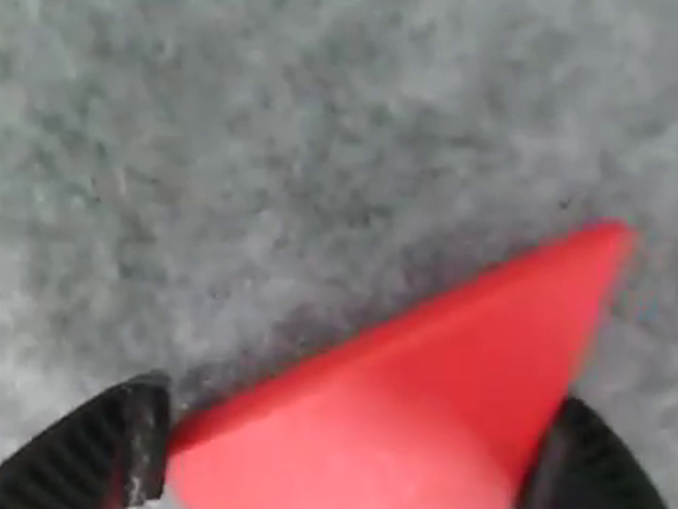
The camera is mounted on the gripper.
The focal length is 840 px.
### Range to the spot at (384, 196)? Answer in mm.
About 108mm from the camera.

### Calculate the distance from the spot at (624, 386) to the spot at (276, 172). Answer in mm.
roughly 53mm

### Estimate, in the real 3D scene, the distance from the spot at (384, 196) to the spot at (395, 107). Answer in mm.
Around 11mm.

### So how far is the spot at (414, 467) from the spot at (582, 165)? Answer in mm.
That's roughly 44mm.

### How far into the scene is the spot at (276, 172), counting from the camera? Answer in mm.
Somewhere near 107mm.

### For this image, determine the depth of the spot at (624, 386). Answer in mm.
About 116mm from the camera.

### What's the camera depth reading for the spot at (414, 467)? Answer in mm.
I'd estimate 115mm.

